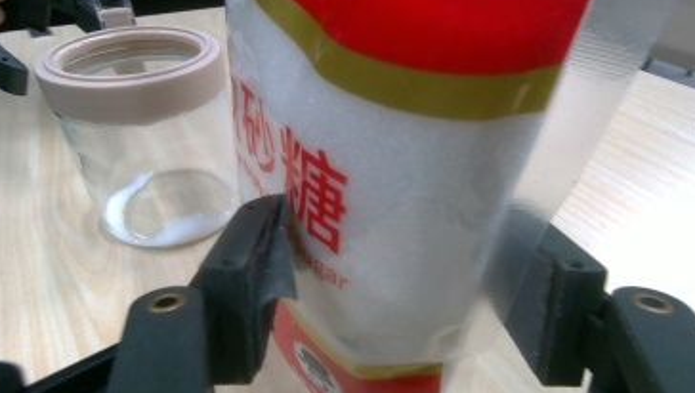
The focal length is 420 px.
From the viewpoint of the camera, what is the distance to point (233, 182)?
235 mm

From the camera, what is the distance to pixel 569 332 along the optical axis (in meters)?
0.073

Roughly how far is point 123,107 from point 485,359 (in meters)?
0.184

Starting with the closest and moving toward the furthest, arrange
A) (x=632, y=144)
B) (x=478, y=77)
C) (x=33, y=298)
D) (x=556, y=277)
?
(x=478, y=77) < (x=556, y=277) < (x=33, y=298) < (x=632, y=144)

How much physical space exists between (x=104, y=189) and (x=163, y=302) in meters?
0.162

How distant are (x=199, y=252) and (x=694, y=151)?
37.2cm

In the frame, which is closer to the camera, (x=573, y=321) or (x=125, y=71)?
(x=573, y=321)

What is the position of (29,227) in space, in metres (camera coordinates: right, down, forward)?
(-0.179, 0.018, 0.230)

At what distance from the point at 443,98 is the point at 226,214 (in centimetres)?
19.9

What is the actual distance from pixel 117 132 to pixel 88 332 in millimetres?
89

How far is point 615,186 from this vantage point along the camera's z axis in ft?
0.936

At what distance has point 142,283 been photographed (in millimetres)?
203

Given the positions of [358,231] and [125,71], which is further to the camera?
[125,71]

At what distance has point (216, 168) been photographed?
0.215 m

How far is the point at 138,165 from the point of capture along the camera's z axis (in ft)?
0.619

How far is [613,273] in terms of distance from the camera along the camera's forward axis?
8.70 inches

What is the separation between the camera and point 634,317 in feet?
0.201

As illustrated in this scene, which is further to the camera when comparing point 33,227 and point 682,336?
point 33,227

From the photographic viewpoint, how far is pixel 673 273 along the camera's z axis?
0.223m

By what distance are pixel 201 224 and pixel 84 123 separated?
75 mm

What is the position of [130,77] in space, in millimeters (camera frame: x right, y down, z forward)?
(-86, -48, 164)

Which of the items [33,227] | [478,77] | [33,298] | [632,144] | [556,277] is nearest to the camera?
[478,77]

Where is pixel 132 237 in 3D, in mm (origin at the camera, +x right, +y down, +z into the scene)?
(-114, 22, 218)
